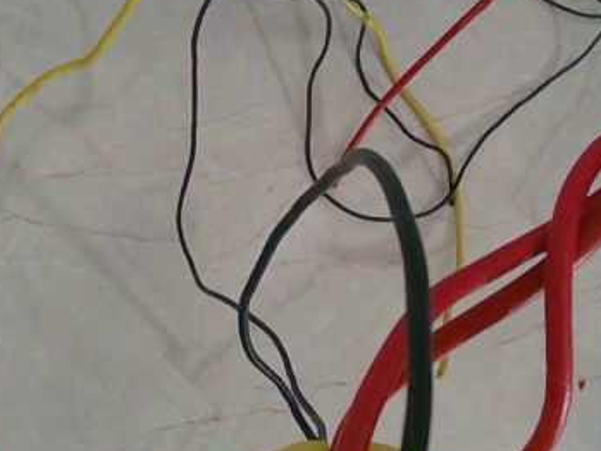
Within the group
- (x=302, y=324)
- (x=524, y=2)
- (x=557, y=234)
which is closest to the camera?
(x=557, y=234)

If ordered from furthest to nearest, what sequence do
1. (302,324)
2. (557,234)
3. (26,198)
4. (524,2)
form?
1. (524,2)
2. (302,324)
3. (26,198)
4. (557,234)

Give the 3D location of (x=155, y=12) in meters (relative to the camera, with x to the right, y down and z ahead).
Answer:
(-0.053, -0.079, 0.253)

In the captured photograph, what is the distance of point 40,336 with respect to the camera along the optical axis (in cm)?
24.0

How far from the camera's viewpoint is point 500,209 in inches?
11.23

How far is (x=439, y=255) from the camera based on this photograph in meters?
0.278

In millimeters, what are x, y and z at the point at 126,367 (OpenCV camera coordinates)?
(-62, 51, 247)

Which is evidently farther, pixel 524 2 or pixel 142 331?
pixel 524 2

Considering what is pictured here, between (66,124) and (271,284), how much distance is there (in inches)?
3.71

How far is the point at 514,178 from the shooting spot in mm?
287

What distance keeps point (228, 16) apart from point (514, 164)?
0.439 feet

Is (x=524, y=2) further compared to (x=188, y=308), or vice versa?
(x=524, y=2)

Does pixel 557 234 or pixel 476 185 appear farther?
pixel 476 185

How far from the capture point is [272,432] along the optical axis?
0.848 feet

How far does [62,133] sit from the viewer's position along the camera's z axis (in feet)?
0.802

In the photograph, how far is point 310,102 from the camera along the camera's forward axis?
26.5 centimetres

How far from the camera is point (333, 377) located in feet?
0.870

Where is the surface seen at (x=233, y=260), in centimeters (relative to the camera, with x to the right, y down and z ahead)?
(-2.5, 1.3, 25.7)

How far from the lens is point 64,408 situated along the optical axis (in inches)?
9.50

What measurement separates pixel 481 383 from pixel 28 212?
189 millimetres

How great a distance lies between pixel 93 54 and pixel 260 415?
14.7 cm

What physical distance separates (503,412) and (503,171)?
103 mm
